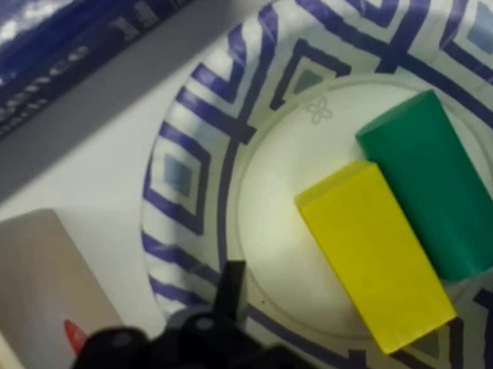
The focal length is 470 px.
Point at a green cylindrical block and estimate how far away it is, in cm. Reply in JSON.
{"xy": [408, 140], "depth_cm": 16.0}
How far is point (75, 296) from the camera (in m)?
0.17
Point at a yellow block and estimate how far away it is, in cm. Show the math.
Location: (354, 218)
Opposite edges: (338, 276), (414, 234)
Size in the image = sqrt((414 - 338)**2 + (276 - 234)**2) = 87 px
Actual size ~ 2.9 cm
Depth = focal length * actual size / size in the image = 470 * 2.9 / 87 = 15.7 cm
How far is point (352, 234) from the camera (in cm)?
15.8
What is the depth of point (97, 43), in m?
0.14
